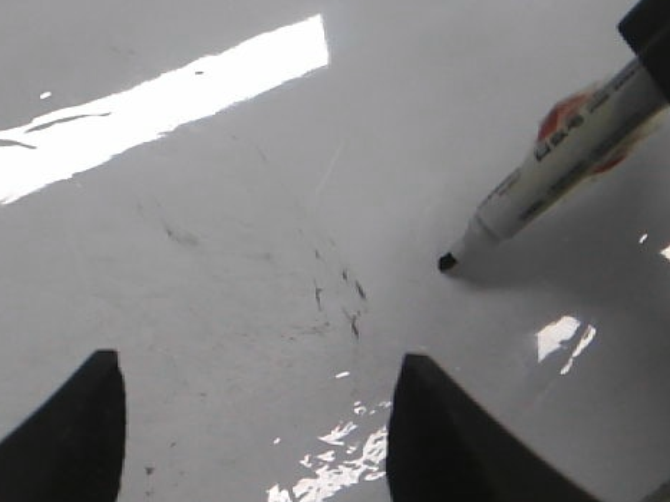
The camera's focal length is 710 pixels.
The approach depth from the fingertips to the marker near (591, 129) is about 10 cm.
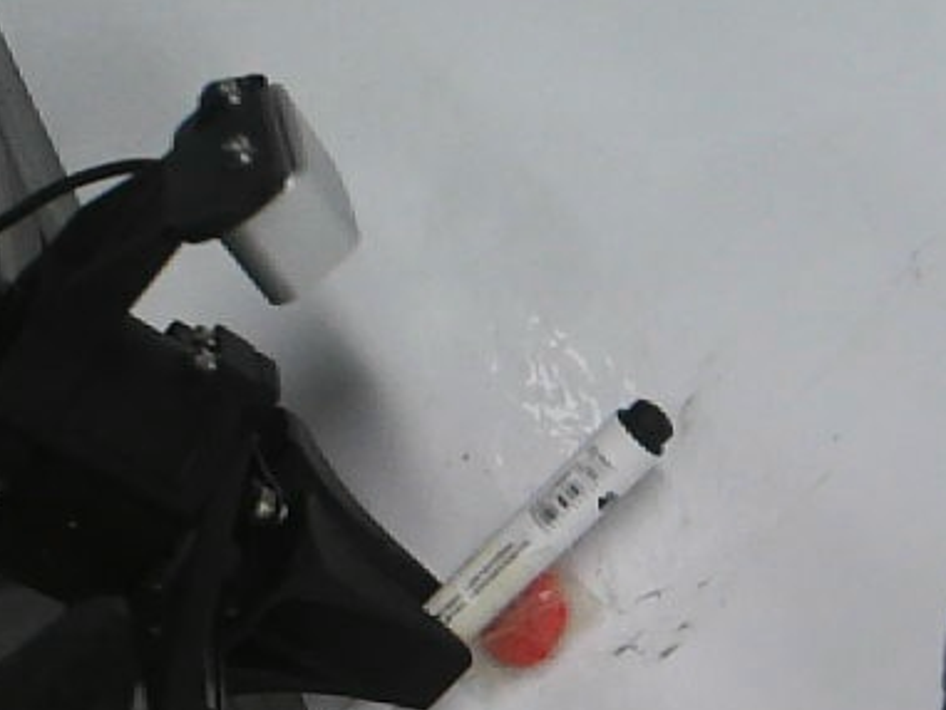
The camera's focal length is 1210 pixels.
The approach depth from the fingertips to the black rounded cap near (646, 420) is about 20 cm.
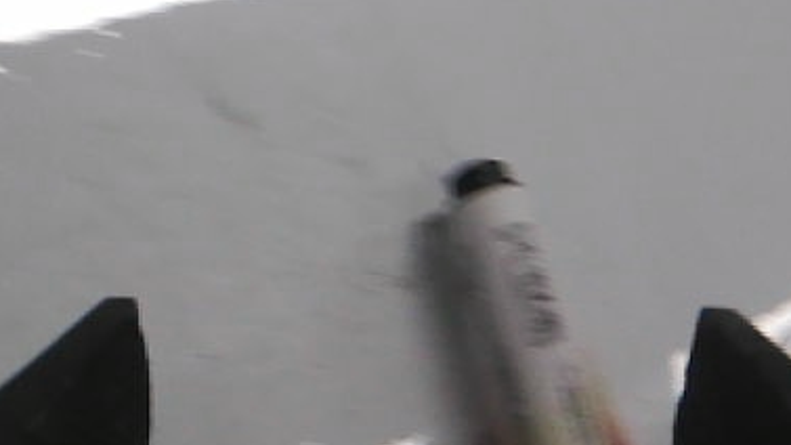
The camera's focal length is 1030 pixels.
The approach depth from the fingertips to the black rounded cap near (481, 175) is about 11 cm.
